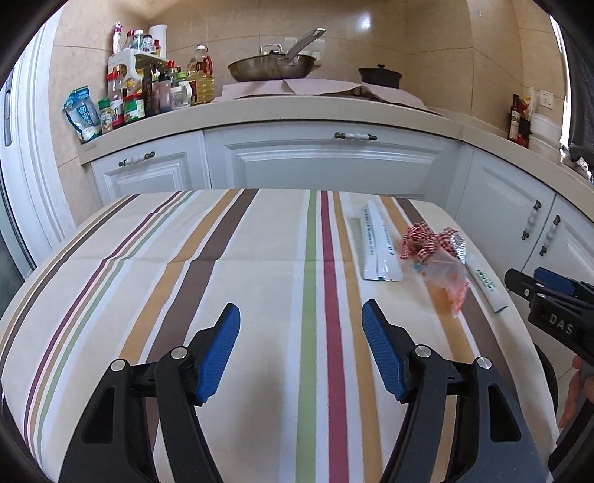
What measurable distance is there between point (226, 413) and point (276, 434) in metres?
0.036

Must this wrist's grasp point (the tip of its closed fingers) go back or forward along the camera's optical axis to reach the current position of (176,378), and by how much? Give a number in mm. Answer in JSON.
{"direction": "back", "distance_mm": 72}

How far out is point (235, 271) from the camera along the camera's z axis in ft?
0.758

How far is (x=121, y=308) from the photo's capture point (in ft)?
0.583

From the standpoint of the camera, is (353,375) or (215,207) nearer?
(353,375)

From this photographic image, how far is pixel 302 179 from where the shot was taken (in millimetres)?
601

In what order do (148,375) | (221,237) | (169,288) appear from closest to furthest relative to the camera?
(148,375)
(169,288)
(221,237)

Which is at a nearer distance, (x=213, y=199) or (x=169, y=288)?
(x=169, y=288)

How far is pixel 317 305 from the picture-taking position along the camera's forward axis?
19.6 centimetres

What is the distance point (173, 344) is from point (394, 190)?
2.303 ft

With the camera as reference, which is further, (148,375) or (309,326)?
(309,326)

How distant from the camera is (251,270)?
23.2 cm

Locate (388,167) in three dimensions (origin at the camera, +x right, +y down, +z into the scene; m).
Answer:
(0.264, -0.245, 0.615)

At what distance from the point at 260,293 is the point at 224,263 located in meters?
0.061

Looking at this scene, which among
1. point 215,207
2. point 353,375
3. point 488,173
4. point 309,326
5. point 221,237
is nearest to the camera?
point 353,375

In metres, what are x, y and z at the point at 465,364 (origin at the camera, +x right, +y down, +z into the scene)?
(0.068, 0.047, 0.067)

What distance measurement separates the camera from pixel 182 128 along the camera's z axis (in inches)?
17.55

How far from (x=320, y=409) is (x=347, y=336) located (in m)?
0.064

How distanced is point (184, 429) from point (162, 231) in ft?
1.064

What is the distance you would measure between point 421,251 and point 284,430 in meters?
0.217

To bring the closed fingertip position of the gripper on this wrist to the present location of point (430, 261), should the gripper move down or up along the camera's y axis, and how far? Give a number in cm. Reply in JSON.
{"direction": "up", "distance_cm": 2.3}

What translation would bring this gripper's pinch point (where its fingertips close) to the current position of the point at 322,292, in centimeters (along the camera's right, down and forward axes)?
(2.0, 0.5, 7.8)

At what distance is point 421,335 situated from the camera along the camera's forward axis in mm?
164

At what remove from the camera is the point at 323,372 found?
14.5 centimetres

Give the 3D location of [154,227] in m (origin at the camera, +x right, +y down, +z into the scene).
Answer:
(-0.234, -0.036, 0.310)

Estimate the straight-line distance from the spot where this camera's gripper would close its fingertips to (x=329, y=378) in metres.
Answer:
0.060

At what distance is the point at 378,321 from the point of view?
0.313ft
